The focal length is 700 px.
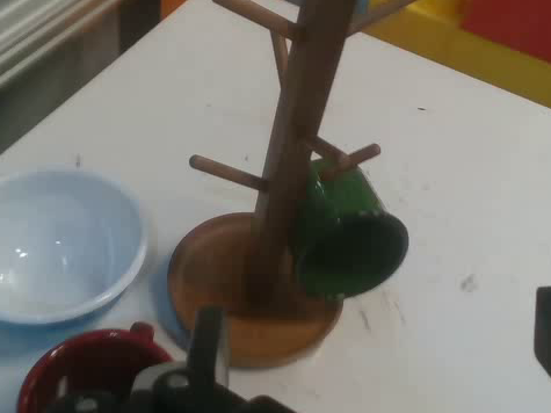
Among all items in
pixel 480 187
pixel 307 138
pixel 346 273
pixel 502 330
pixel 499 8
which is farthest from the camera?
pixel 499 8

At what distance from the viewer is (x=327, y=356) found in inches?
22.46

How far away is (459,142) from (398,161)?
0.086m

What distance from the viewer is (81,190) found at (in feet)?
1.877

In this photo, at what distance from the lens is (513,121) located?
0.818 metres

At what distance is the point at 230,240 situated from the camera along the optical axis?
0.598 meters

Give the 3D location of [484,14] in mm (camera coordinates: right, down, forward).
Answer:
(313, -290, 1072)

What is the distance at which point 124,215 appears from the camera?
55.6cm

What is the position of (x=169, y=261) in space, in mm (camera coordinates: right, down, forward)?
(-91, 48, 603)

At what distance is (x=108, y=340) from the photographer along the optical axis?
18.00 inches

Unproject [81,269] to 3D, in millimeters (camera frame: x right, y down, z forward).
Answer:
(-159, 52, 571)

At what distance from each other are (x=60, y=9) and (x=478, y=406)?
2.036 ft

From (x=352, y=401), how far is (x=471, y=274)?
0.184 meters

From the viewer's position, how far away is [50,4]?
0.815m

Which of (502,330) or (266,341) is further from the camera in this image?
(502,330)

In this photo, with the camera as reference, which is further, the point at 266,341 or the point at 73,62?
the point at 73,62

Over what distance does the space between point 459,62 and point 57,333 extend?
2.708 feet

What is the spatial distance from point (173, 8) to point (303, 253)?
0.740m

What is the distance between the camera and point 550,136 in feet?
2.666

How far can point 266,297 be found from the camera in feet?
1.864

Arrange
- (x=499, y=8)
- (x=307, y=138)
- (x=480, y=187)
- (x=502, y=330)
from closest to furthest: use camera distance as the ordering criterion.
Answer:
1. (x=307, y=138)
2. (x=502, y=330)
3. (x=480, y=187)
4. (x=499, y=8)

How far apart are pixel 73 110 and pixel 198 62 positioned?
160 millimetres

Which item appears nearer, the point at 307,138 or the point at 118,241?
the point at 307,138
